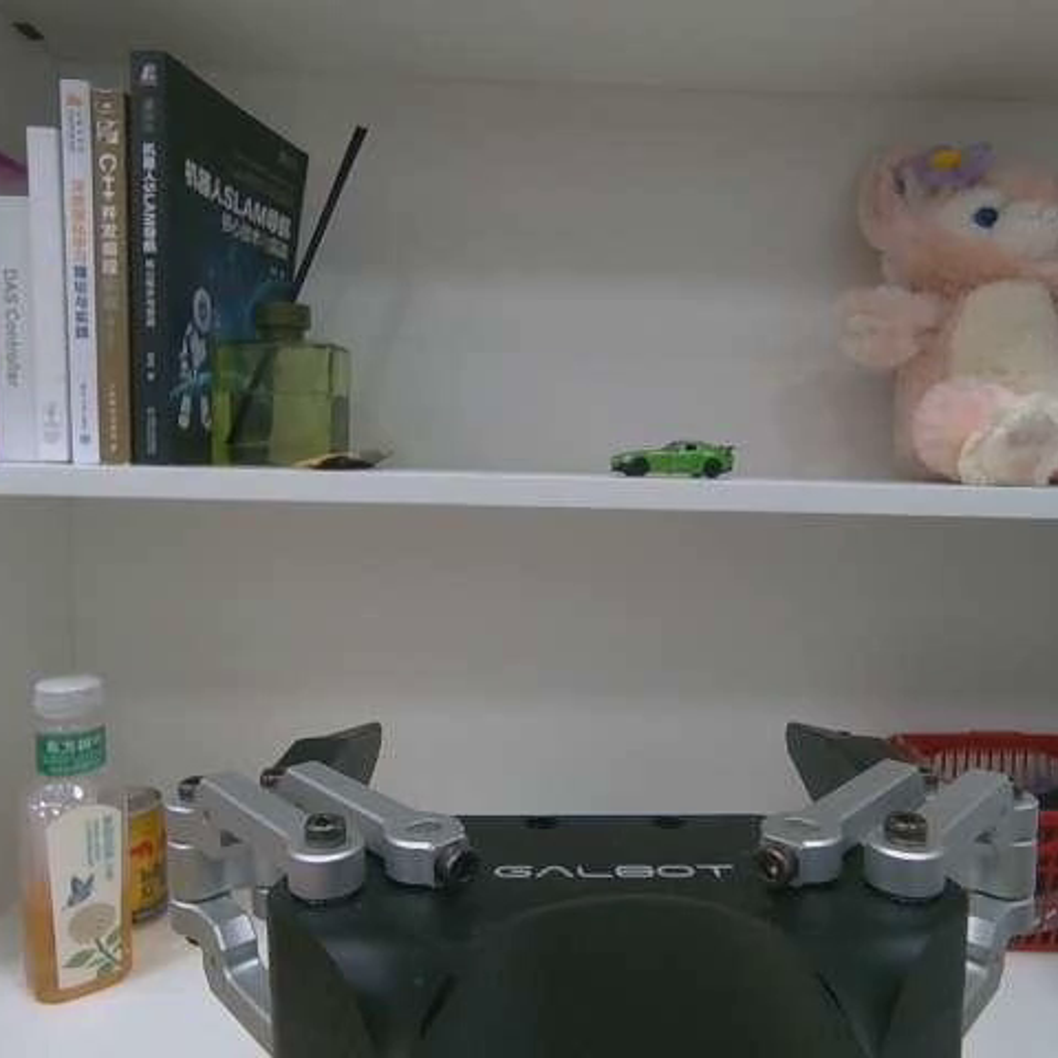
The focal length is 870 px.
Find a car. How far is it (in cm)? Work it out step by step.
Pixel: (671, 461)
Opposite edges: (611, 457), (735, 460)
Apparent size = √((735 − 611)² + (460 − 457)²) = 124 px
Actual size ≈ 8.3 cm
Distance = focal length × actual size ÷ apparent size = 870 × 8.3 ÷ 124 = 58.2 cm
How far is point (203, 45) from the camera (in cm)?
67.0
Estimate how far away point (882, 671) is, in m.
0.781
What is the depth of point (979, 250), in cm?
64.6
